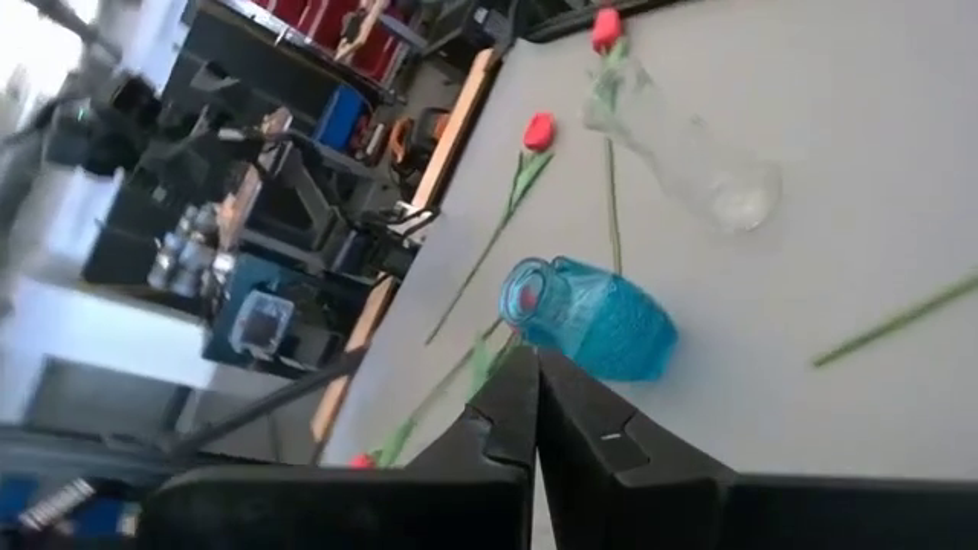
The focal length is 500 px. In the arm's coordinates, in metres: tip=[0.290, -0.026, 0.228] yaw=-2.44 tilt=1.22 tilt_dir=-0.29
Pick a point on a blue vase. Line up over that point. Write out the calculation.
Blue vase: pixel (589, 318)
Going straight down, the gripper lands at: (953, 470)
Offset right in the picture ≈ -0.112 m
Offset up in the picture ≈ 0.094 m
Picture right, in the arm's axes = (cos(yaw), sin(yaw)) = (cos(-2.44), sin(-2.44)) = (-0.764, -0.645)
Picture up, in the arm's axes = (-sin(yaw), cos(yaw)) = (0.645, -0.764)
Move = offset right × picture right + offset up × picture up = -0.112 × (-0.764, -0.645) + 0.094 × (0.645, -0.764) = (0.146, 0.000) m
Goal = tip + move = (0.290, -0.026) + (0.146, 0.000) = (0.436, -0.026) m
Length of the move = √(0.146² + 0.000²) = 0.146 m
Lined up to begin with (within 0.02 m)? 0.146 ≥ 0.02, so no
